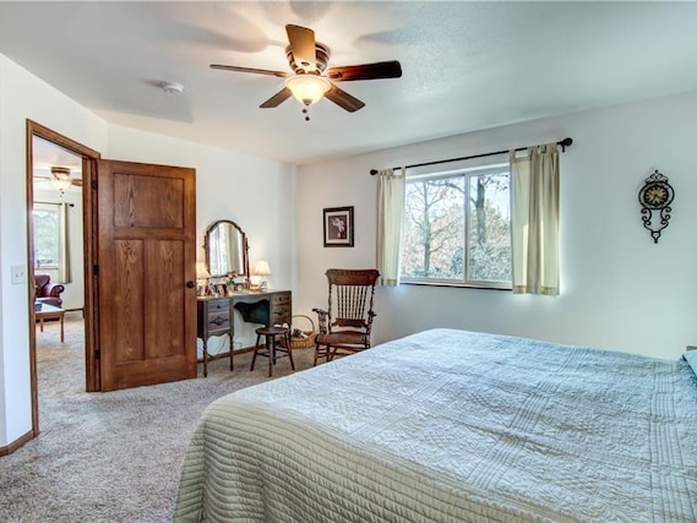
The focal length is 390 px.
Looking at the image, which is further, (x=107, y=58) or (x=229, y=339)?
(x=229, y=339)

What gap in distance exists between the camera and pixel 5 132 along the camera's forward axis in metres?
2.46

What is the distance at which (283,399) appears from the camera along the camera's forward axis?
1459mm

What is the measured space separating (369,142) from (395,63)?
232 centimetres

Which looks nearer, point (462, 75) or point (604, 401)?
point (604, 401)

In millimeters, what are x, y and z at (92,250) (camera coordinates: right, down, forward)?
(-2295, -99, 3465)

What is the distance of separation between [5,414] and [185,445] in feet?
3.70

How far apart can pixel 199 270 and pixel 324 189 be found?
1908 millimetres

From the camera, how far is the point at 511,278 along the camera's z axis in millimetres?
3657

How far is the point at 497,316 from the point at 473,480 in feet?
9.81

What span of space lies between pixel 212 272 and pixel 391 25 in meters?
3.33

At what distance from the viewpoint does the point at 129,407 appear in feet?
10.3

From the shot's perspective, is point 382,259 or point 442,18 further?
point 382,259

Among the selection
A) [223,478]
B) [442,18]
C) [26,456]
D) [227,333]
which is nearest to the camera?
[223,478]

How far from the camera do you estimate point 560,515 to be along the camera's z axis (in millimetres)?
842

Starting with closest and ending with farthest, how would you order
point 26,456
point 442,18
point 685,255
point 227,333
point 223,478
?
point 223,478 → point 442,18 → point 26,456 → point 685,255 → point 227,333

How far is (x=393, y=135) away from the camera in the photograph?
399 cm

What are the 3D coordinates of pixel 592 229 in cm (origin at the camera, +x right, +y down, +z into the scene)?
(204, -27, 327)

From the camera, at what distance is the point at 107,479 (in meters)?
2.14

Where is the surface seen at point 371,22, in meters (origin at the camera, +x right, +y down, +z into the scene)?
(0.12, -1.24, 2.02)

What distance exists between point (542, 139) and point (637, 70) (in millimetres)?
959

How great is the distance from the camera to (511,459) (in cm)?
107

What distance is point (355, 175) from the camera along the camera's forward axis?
15.8 feet
